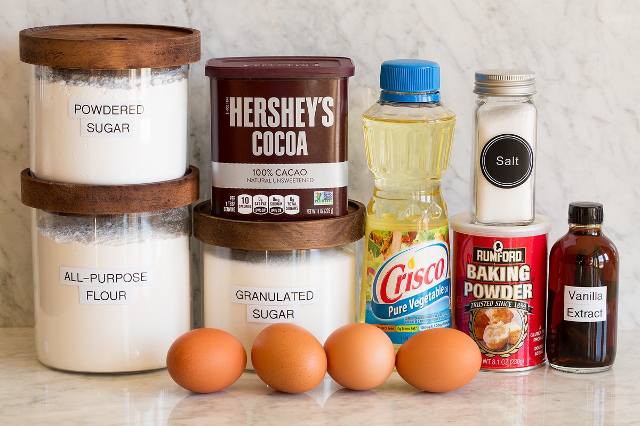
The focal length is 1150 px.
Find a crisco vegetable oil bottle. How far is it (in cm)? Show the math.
Location: (407, 202)
Endpoints: (404, 340), (409, 59)
Apparent size = √((409 - 404)² + (340 - 59)²) = 281 px
Physical size ≈ 21.3 cm
Depth = focal length × physical size / apparent size = 1150 × 21.3 / 281 = 87.2 cm
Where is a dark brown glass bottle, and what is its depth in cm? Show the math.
Location: (582, 294)
Endpoints: (580, 372), (586, 202)
Apparent size = √((586 - 580)² + (372 - 202)²) = 170 px
Physical size ≈ 12.5 cm
Depth = focal length × physical size / apparent size = 1150 × 12.5 / 170 = 84.6 cm
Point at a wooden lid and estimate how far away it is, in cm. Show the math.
Location: (109, 47)
Endpoints: (20, 45), (199, 47)
Apparent size = √((199 - 20)² + (47 - 45)²) = 179 px
Physical size ≈ 12.6 cm
Depth = focal length × physical size / apparent size = 1150 × 12.6 / 179 = 80.9 cm
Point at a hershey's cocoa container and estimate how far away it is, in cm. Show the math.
Location: (279, 137)
Endpoints: (277, 220), (281, 56)
Apparent size = √((281 - 277)² + (220 - 56)²) = 164 px
Physical size ≈ 11.9 cm
Depth = focal length × physical size / apparent size = 1150 × 11.9 / 164 = 83.4 cm
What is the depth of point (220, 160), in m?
0.849
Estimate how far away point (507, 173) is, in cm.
84.0
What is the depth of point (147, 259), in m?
0.844
